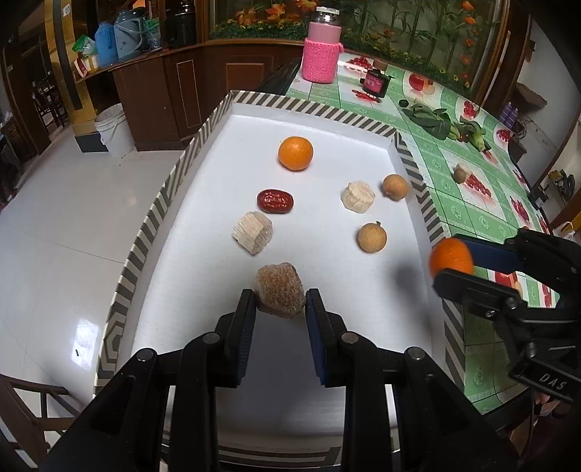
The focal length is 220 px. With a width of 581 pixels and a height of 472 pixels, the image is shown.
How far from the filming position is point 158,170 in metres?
1.275

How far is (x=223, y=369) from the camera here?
6.7 centimetres

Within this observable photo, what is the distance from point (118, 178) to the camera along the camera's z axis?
122.1 centimetres

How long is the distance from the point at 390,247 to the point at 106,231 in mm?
1366

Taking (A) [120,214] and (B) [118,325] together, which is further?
(A) [120,214]

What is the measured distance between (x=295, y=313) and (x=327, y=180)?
145mm

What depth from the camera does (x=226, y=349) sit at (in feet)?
0.243

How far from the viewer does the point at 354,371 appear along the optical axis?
61 mm

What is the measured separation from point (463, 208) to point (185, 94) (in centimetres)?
148.0

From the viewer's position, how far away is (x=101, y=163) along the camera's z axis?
131.2 cm

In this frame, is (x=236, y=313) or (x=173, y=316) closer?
(x=236, y=313)

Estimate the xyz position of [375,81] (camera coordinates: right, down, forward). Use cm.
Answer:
(21.5, -35.0, 37.7)

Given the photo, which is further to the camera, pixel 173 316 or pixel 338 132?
pixel 338 132

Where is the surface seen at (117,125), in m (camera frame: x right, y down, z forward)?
(-1.180, -0.821, 1.158)

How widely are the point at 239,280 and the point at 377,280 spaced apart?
0.106 metres

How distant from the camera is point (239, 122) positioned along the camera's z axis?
250mm

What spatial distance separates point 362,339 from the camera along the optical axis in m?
0.076
